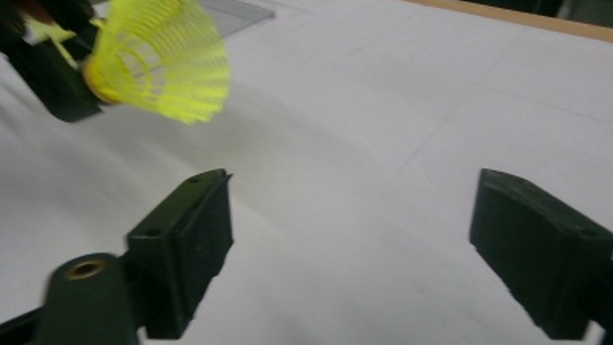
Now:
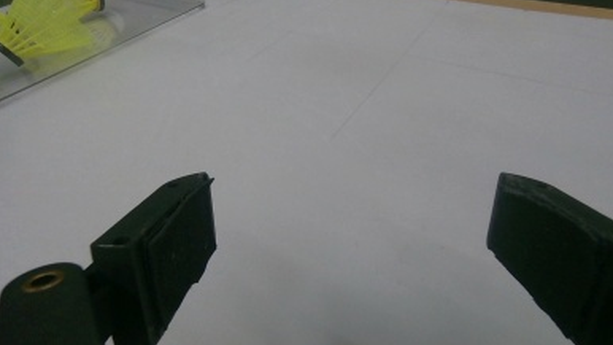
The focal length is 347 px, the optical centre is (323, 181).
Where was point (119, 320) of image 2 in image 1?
on the gripper
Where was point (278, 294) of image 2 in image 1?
[340, 338]
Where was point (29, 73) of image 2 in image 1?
hidden
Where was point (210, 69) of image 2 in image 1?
[278, 84]
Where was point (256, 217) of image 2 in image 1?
[320, 249]
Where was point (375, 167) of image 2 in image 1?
[443, 210]
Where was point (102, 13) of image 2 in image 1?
[178, 18]
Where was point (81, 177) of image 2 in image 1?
[155, 186]
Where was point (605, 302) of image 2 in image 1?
on the gripper
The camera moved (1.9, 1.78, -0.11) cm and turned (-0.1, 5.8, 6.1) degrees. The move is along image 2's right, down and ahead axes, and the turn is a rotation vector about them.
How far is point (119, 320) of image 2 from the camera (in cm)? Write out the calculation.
In image 1: it moves with the camera, so can't triangulate
Depth by eye ≈ 6.7 cm
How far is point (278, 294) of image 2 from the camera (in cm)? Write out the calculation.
In image 1: (340, 338)
Lens distortion: small
Corrected for the turn = (340, 338) rotated by (0.1, -5.8, -6.1) degrees = (321, 336)
Shift in x = 321 - 278 = 43 px
Pixels from centre = 321 - 323 = -2 px
Depth = (focal length * move right - pixels from centre * move ahead) / shift = (347 * 1.9 - (-2) * (-0.11)) / 43 = (659.3 - 0.22) / 43 = 659.08 / 43 = 15.3 cm
